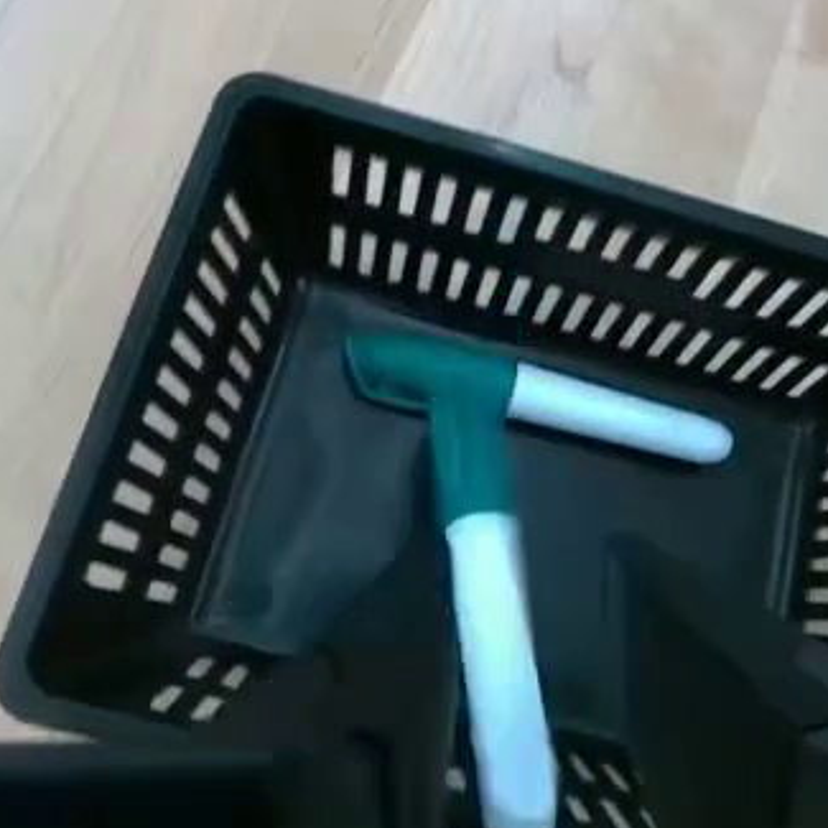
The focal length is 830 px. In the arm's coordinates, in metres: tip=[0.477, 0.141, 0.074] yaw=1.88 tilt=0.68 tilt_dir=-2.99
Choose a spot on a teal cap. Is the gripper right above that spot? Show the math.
Teal cap: at (470, 459)
Going straight down, the gripper lands at: (479, 588)
Error right in the image ≈ 0.001 m
Error up in the image ≈ 0.026 m
Image right, in the arm's axes = (cos(yaw), sin(yaw)) = (cos(1.88), sin(1.88)) = (-0.304, 0.953)
Image up, in the arm's axes = (-sin(yaw), cos(yaw)) = (-0.953, -0.304)
Move = error right × image right + error up × image up = 0.001 × (-0.304, 0.953) + 0.026 × (-0.953, -0.304) = (-0.025, -0.007) m
Goal = tip + move = (0.477, 0.141) + (-0.025, -0.007) = (0.452, 0.134) m
Length of the move = √((-0.025)² + (-0.007)²) = 0.026 m
Lined up (within 0.02 m)? 0.026 ≥ 0.02, so no
